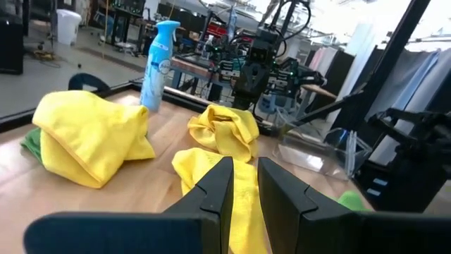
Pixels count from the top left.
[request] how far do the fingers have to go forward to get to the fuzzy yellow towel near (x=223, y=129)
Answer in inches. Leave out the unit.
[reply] 16.6
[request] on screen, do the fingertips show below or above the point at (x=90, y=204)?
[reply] above
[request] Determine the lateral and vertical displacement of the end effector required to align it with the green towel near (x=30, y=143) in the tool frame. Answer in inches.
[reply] left: 11.8, then down: 3.1
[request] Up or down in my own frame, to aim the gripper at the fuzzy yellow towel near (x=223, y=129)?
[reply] down
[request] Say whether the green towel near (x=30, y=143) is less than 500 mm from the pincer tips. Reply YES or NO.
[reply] YES
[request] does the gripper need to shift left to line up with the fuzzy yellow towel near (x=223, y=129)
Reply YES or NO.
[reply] YES
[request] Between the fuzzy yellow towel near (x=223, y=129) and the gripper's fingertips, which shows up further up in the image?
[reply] the fuzzy yellow towel near (x=223, y=129)
